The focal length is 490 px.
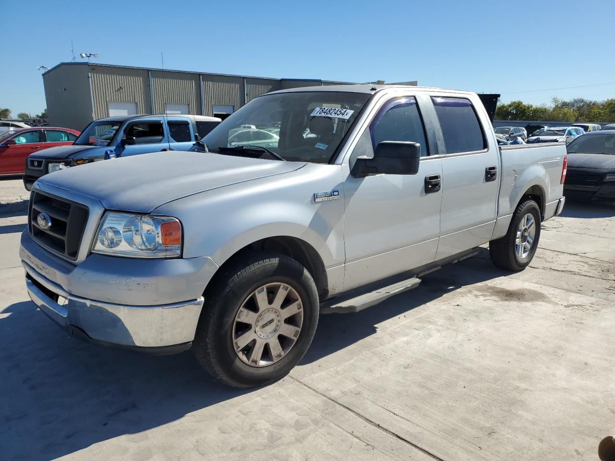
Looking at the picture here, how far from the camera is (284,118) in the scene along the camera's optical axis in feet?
12.9

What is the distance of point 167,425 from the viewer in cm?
273

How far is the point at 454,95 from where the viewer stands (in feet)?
15.0

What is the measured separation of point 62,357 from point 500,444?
9.60 ft

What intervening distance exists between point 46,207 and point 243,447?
1971mm

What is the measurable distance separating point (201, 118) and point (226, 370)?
8984mm

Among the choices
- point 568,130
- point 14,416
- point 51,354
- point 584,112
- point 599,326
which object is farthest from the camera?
point 584,112

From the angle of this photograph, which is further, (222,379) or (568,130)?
(568,130)

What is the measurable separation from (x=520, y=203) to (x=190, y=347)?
13.2 ft

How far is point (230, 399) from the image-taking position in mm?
2984

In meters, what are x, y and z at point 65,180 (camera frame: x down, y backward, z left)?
(-0.32, -3.17, 1.58)

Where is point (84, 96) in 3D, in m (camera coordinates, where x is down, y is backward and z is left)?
(-7.90, -28.62, 13.14)

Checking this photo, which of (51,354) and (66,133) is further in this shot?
(66,133)

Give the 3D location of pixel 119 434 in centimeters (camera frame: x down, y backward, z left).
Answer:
(111, -265, 103)

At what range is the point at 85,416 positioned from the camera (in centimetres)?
280

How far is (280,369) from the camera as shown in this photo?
3.11m

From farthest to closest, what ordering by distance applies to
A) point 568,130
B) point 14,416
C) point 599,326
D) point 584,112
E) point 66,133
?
point 584,112 → point 568,130 → point 66,133 → point 599,326 → point 14,416

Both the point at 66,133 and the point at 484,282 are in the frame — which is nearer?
the point at 484,282

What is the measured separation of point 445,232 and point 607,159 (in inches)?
314

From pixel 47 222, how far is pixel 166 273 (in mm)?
1101

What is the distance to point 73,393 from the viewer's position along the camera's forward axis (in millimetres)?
3020

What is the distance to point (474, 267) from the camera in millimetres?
5887

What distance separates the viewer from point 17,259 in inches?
234
